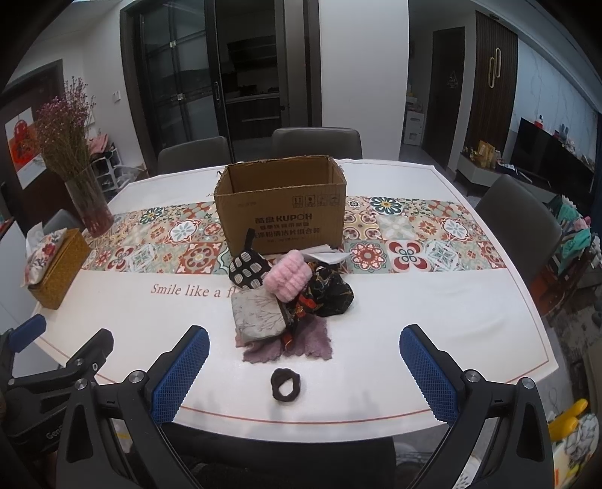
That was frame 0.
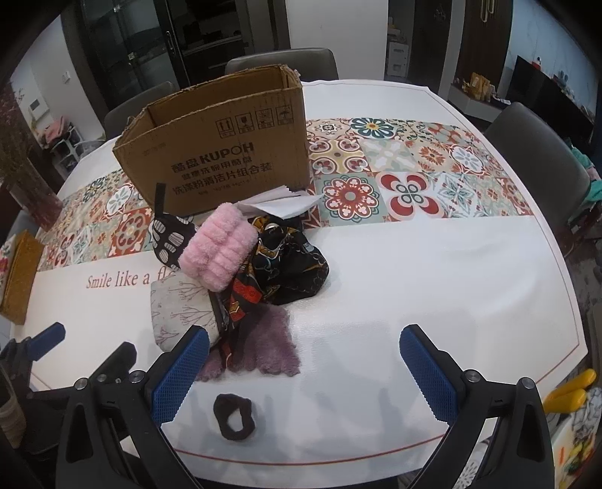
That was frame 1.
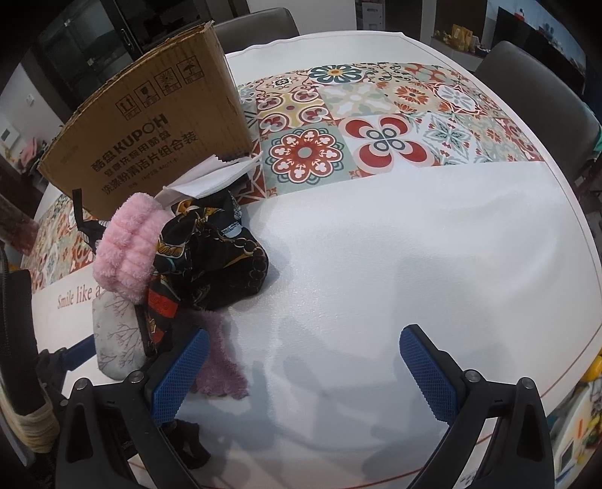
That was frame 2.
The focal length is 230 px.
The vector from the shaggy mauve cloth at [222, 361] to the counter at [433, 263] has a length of 182 mm.
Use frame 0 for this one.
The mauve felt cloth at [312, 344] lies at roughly 331 mm from the camera.
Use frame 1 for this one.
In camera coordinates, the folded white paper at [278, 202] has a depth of 256 mm.
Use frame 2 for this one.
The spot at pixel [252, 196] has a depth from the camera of 216 mm.
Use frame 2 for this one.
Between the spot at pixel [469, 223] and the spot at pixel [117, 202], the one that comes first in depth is the spot at pixel [469, 223].
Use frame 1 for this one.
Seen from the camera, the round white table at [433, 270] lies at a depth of 248 mm.
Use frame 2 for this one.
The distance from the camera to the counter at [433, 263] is 169 mm.
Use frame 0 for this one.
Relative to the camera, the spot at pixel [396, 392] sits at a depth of 277 mm.
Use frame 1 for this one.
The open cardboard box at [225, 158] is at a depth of 244 mm.
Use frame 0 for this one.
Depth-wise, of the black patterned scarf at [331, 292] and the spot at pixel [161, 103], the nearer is the black patterned scarf at [331, 292].
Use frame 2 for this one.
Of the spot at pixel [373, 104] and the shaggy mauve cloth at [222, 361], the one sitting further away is the spot at pixel [373, 104].
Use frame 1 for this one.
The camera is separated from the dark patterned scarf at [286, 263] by 212 mm.
